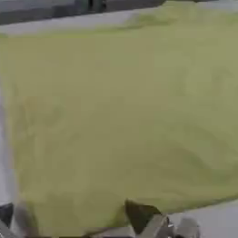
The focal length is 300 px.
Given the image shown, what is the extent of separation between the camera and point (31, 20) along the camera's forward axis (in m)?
1.332

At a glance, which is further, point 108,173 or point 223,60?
point 223,60

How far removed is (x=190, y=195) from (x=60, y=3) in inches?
36.79

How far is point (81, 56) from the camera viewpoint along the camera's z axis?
0.446 meters

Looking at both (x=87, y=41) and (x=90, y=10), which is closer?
(x=87, y=41)

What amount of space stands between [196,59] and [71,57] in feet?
0.577

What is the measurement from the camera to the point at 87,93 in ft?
1.183

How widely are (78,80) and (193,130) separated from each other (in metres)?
0.154

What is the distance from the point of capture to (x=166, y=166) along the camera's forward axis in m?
0.272

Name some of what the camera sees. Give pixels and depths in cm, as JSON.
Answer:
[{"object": "T-shirt", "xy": [152, 111], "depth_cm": 33.9}]

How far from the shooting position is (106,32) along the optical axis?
1.737 feet

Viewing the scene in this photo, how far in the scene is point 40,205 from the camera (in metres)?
0.222

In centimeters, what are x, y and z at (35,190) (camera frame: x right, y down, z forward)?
(-6.8, 5.8, 23.3)

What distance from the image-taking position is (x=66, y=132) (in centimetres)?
29.6

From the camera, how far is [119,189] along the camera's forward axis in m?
0.246

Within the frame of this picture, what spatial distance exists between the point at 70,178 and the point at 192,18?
0.462m

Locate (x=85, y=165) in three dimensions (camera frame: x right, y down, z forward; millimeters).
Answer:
(-30, 41, 262)
